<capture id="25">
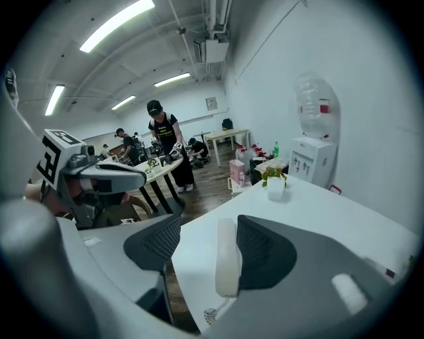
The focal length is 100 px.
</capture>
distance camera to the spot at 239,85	2.21 m.
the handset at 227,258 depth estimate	0.19 m.
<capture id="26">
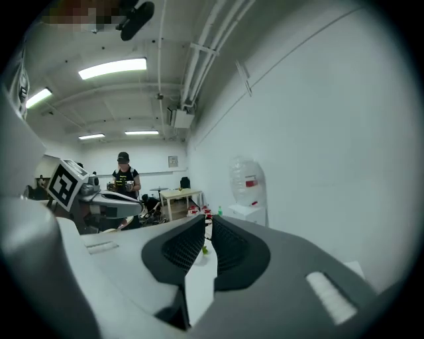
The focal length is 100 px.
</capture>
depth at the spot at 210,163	2.19 m.
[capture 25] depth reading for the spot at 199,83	3.65 m.
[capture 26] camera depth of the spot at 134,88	1.78 m.
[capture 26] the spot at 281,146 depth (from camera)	0.74 m.
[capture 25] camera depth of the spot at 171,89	3.70 m.
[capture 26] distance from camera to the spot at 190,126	3.87 m.
